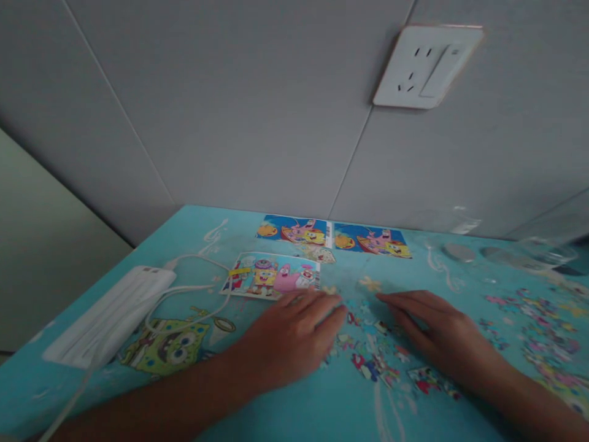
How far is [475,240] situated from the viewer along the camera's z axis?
45.5cm

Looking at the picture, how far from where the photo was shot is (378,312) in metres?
0.294

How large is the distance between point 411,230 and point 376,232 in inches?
3.39

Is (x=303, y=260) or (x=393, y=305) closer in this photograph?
(x=393, y=305)

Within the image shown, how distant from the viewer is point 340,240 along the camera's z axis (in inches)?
16.35

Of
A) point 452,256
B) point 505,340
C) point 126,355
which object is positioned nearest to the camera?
point 126,355

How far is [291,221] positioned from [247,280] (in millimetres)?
209

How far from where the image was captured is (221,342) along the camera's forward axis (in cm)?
23.9

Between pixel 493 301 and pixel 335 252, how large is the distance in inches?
10.64

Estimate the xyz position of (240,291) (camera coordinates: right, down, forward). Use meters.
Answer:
(-0.083, 0.144, 0.287)

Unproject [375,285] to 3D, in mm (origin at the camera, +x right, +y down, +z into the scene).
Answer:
(138, 146, 334)

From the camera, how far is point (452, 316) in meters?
0.217

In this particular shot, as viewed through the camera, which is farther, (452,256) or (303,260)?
(452,256)

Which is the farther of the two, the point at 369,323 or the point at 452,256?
the point at 452,256

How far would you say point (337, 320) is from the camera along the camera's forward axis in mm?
223

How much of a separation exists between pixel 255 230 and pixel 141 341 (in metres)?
0.282

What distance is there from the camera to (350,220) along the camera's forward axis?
18.34 inches

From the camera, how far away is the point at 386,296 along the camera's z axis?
10.71 inches

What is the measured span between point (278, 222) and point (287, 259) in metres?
0.140

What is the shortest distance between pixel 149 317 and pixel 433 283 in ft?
1.503

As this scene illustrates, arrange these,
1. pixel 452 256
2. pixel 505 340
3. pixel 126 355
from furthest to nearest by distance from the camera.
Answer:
pixel 452 256, pixel 505 340, pixel 126 355

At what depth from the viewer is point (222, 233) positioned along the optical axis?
1.317 feet

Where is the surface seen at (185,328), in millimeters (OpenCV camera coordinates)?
(-148, 194, 247)
